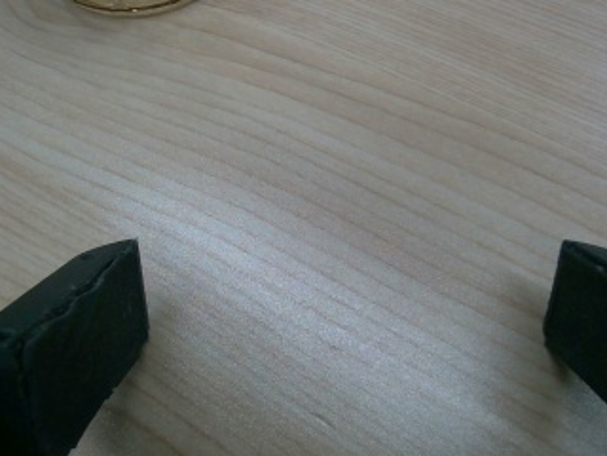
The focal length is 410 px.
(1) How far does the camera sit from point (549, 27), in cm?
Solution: 14.4 cm.
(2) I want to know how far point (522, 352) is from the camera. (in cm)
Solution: 9.4 cm.
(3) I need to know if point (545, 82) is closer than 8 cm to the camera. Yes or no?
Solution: No.
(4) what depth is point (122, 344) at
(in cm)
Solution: 7.5 cm.
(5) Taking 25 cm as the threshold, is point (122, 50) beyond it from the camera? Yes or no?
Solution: No.
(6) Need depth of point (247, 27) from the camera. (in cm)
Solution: 14.5 cm.
